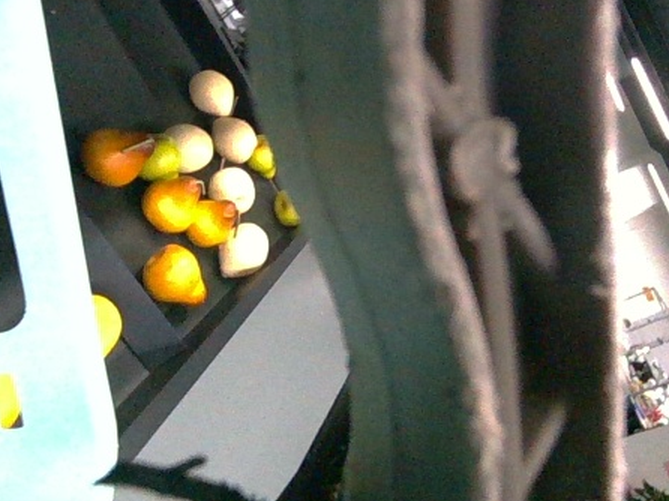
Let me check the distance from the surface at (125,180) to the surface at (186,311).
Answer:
approx. 6.8 inches
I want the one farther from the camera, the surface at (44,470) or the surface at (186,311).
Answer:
the surface at (186,311)
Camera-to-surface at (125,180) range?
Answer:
approx. 28.4 inches
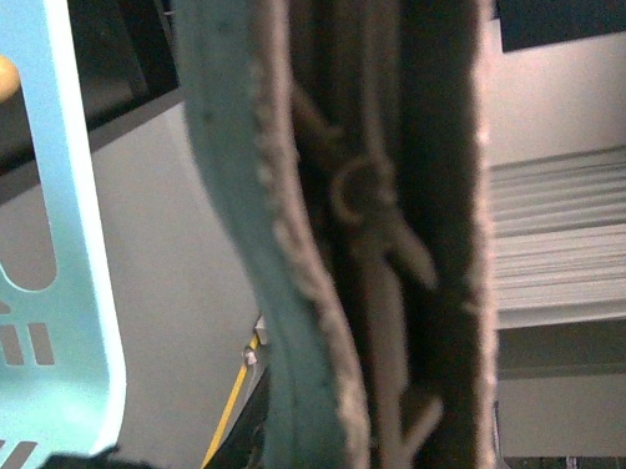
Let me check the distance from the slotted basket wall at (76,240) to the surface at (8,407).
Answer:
approx. 4.0 inches
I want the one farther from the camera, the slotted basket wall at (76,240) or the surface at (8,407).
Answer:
the surface at (8,407)
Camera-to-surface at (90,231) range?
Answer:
approx. 8.0 inches
